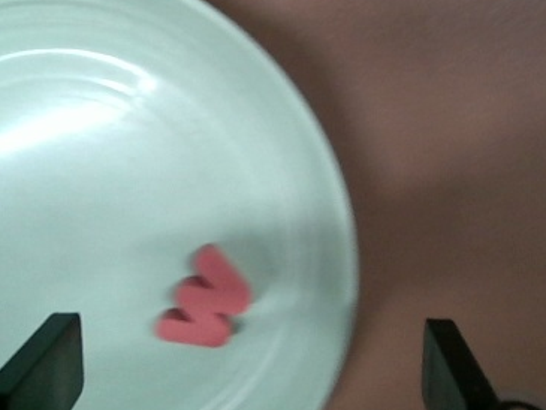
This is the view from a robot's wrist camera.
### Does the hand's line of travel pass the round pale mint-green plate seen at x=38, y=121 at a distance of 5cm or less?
No.

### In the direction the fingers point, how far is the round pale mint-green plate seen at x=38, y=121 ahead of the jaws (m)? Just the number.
0.038

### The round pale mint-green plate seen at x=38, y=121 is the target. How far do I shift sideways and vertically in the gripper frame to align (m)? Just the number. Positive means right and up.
-0.076, 0.061

